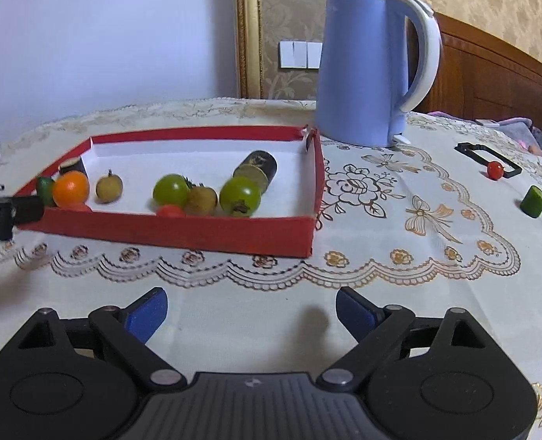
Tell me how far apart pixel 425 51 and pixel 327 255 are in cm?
28.7

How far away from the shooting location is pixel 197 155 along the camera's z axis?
0.35 meters

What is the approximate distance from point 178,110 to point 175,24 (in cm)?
46.2

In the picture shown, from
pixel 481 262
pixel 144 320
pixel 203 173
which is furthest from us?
pixel 203 173

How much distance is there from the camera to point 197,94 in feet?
3.00

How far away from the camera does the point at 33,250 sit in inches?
8.05

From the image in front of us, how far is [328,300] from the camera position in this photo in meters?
0.18

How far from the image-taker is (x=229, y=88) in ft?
3.04

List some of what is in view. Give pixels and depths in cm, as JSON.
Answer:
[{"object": "tray", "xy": [177, 230], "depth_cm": 20.0}, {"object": "red cherry tomato", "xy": [494, 170], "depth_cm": 32.5}, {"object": "blue kettle", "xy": [369, 66], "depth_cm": 34.0}]

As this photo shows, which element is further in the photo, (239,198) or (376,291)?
(239,198)

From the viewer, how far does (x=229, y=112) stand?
53.5 centimetres

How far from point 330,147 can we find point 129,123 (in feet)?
1.25

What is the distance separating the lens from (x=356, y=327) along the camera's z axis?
0.10 m

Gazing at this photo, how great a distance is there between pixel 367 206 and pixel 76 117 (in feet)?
2.46

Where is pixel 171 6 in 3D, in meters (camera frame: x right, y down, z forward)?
(-0.310, -0.701, 0.731)

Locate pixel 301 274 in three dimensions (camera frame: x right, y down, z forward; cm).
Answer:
(2.1, 3.7, 19.7)

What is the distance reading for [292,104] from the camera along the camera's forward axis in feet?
1.97

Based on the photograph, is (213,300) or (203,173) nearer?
(213,300)
